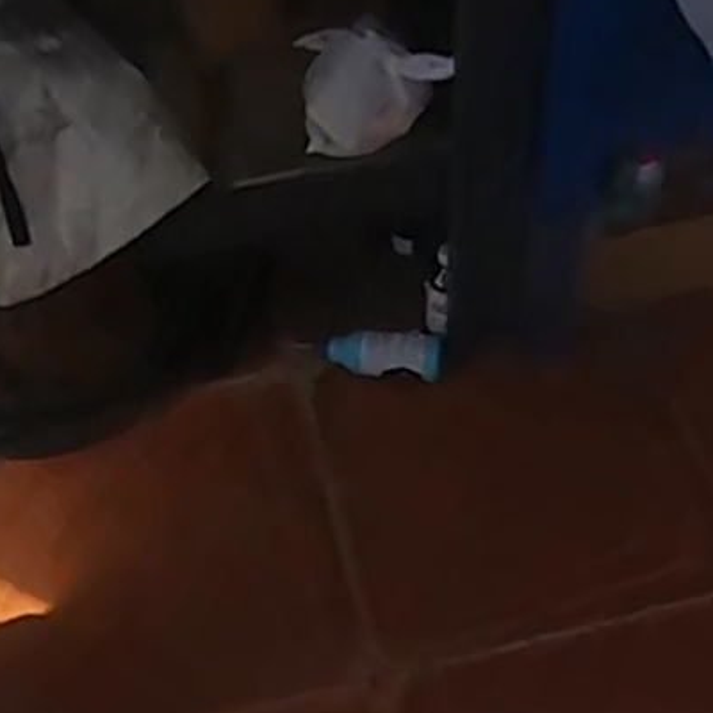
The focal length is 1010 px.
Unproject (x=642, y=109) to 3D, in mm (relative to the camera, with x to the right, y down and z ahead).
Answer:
(373, -322, 1323)

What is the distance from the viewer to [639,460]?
131.6 centimetres

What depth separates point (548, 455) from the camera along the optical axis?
132.9cm

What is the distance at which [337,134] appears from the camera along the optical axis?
1132 mm

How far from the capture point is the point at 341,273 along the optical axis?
1495mm

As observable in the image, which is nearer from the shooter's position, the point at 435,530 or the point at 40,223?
the point at 40,223

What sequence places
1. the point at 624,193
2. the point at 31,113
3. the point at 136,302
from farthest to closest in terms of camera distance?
the point at 136,302
the point at 624,193
the point at 31,113

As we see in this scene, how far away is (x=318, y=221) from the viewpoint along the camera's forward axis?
1412mm

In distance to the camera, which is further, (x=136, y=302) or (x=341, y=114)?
(x=136, y=302)

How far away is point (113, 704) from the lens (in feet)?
3.913

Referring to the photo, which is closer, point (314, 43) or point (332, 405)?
point (314, 43)

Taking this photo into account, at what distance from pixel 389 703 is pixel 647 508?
417 millimetres

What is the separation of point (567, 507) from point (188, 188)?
2.058 ft

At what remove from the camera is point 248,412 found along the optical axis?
1361 millimetres

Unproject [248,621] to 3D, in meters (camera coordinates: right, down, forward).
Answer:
(-0.130, 0.319, 1.207)

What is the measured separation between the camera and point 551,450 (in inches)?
52.45

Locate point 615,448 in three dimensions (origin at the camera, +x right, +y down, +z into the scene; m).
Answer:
(0.342, 0.121, 1.327)

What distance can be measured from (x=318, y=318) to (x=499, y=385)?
316 millimetres

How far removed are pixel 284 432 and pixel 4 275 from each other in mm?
427

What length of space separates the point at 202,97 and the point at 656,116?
59.0cm

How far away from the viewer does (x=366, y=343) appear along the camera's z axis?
1408 mm

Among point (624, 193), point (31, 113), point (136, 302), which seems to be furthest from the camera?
point (136, 302)

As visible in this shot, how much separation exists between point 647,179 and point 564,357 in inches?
11.37
